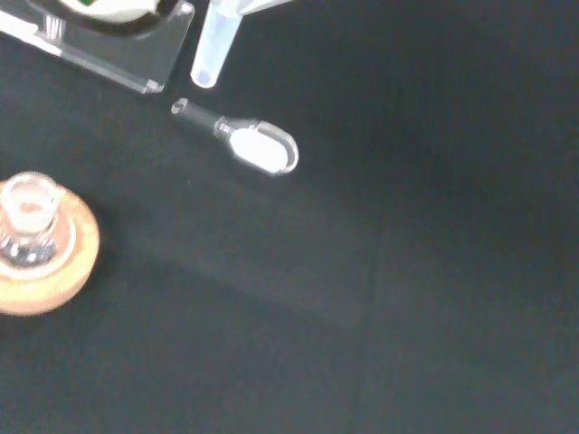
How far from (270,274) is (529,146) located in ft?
1.18

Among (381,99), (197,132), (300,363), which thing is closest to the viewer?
(300,363)

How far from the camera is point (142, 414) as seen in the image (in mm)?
350

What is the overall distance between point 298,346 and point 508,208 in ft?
0.93

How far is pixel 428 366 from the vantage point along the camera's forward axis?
45.5cm

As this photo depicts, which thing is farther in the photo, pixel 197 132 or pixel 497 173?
pixel 497 173

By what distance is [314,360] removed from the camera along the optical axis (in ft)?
1.36

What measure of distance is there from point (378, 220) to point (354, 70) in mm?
158

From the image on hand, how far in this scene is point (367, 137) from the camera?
1.699 feet

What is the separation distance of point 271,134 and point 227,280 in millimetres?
131

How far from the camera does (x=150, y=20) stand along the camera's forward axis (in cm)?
46.1

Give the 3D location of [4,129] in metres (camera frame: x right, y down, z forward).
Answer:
(-0.195, -0.060, 0.378)

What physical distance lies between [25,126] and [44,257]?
11.3 cm

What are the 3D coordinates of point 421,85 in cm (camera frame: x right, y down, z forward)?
(13.4, -13.8, 57.6)

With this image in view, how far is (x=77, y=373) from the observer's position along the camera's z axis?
34.3 centimetres

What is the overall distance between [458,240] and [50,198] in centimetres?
36.5

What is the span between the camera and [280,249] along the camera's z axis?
435 mm

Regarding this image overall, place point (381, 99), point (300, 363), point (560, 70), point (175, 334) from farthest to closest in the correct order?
point (560, 70) → point (381, 99) → point (300, 363) → point (175, 334)

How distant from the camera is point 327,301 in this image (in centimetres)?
43.6

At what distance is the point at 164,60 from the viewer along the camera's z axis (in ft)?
1.49

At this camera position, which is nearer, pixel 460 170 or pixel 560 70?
pixel 460 170

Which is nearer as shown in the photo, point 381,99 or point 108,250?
point 108,250

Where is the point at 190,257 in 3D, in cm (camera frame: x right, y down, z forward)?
(-7.4, 2.9, 40.1)
